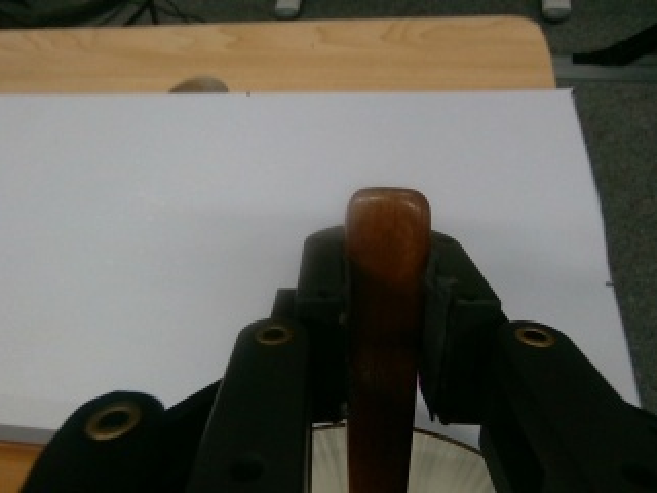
point-to-point distance the smooth wooden spoon handle at x=387, y=309–the spot at pixel x=547, y=276 (m): 0.159
the smooth wooden spoon handle at x=387, y=309 z-depth (m): 0.088
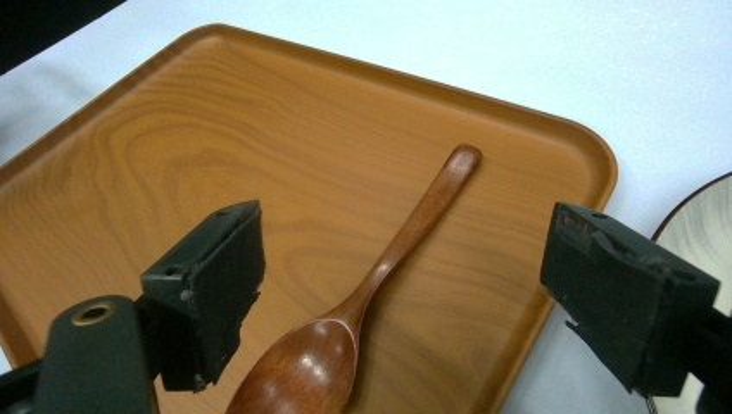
point-to-point distance the spot at pixel x=565, y=88–the spoon at x=380, y=266 (m): 0.164
the spoon at x=380, y=266 z-depth (m): 0.184
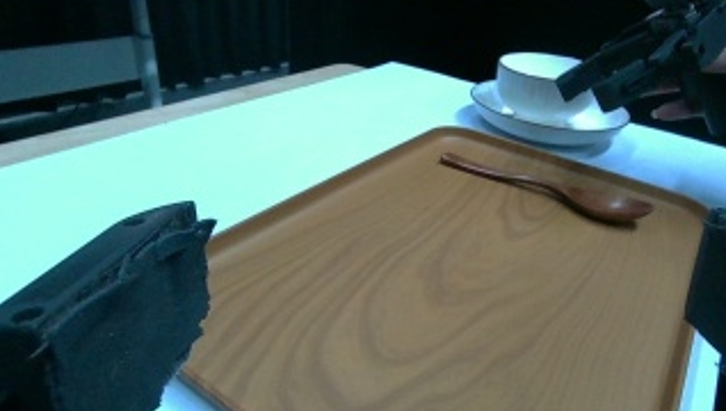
point-to-point distance the spoon at x=553, y=190–the bowl at x=537, y=78 (m): 0.147
the spoon at x=553, y=190 z-depth (m): 0.415
